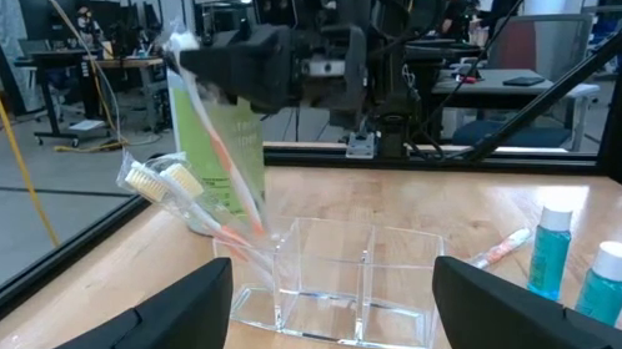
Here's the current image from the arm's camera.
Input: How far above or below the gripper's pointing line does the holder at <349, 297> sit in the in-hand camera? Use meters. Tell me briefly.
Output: Shift 0.170 m down to line up.
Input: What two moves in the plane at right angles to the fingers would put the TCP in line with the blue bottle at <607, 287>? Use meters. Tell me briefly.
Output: Translate 0.206 m to the right and 0.095 m down.
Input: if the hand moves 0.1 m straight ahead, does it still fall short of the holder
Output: yes
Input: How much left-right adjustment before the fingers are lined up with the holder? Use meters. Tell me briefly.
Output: It's 0.044 m to the right.
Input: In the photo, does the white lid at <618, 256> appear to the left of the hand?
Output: no
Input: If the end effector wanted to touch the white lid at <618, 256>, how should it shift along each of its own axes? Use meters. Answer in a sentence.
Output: The gripper should go 0.205 m to the right, 0.070 m down and 0.140 m forward.
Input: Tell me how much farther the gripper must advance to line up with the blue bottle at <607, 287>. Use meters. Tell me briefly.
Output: 0.143 m in the pointing direction.
